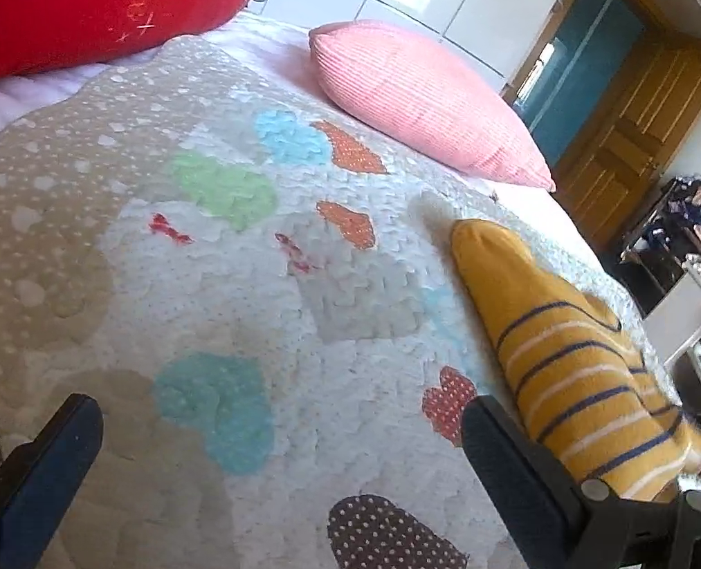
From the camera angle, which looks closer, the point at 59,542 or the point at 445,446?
the point at 59,542

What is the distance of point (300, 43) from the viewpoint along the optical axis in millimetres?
941

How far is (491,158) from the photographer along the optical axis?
2.006 feet

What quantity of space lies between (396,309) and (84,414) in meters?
0.228

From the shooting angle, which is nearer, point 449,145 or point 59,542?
point 59,542

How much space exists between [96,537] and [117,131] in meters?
0.271

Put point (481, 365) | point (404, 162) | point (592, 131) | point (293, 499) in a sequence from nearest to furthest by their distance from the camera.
point (293, 499), point (481, 365), point (404, 162), point (592, 131)

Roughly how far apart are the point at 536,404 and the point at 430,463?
3.74 inches

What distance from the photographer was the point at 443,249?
1.333 ft

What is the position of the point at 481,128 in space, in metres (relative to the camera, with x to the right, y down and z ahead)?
(0.200, -0.226, 0.582)

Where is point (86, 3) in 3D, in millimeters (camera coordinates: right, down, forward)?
(-208, -236, 243)

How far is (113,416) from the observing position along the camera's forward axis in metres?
0.135

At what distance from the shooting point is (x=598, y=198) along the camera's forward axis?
8.707 feet

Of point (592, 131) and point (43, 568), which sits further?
point (592, 131)

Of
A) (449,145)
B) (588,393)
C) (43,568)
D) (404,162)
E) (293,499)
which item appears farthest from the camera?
(449,145)

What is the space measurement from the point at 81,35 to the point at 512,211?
653 millimetres

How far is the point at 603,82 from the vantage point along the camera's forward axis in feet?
9.084

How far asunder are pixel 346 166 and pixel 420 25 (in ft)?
6.172

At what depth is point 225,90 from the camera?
0.412m

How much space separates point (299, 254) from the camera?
282 millimetres

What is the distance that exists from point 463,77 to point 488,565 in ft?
2.048

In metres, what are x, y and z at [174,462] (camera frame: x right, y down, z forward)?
(-0.062, 0.067, 0.137)

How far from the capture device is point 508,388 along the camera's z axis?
0.293 meters
